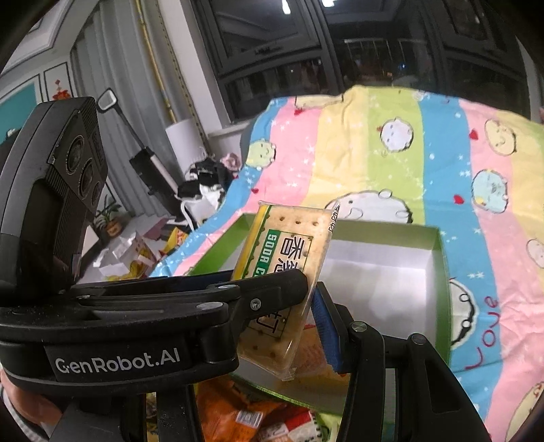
the surface at (373, 340) depth (from camera) (metres) ... 0.063
the surface at (191, 96) distance from lens (metres) ... 1.009
depth offset the surface at (170, 240) relative to the surface at (333, 375) (metres) ... 0.936
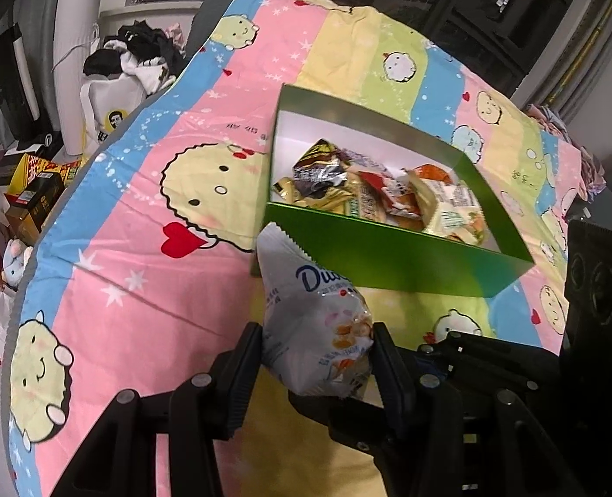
the surface at (384, 97) depth (from camera) (metres) ... 0.457
the surface at (382, 381) distance from lens (metres) ... 0.085
depth offset the surface at (419, 189) relative to the surface at (343, 257) (metres) ... 0.050
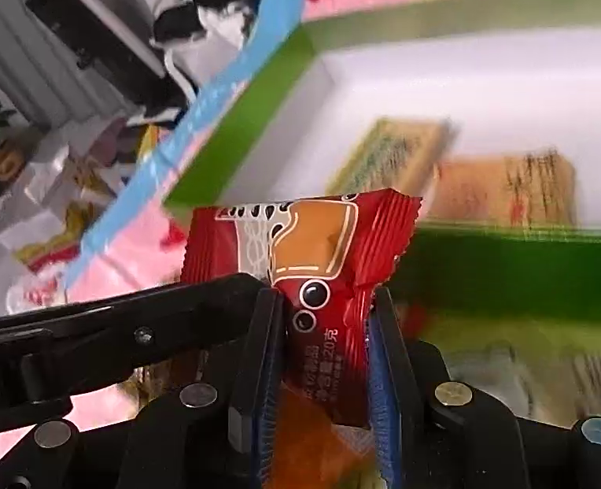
the surface at (37, 112) depth (from camera) (metres) ... 2.046
the surface at (289, 243) distance from lens (metres) ... 0.131
depth offset the surface at (238, 176) relative to the surface at (334, 233) (metres) ... 0.204
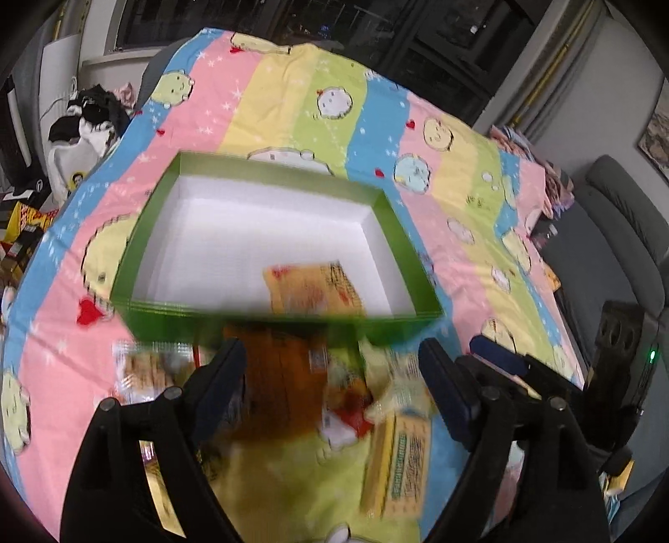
the surface at (304, 256) depth (from camera) (metres) ... 0.297
the surface at (468, 372) distance from lens (metres) ... 0.080
depth offset the surface at (380, 170) relative to the surface at (412, 460) (metres) ... 0.355
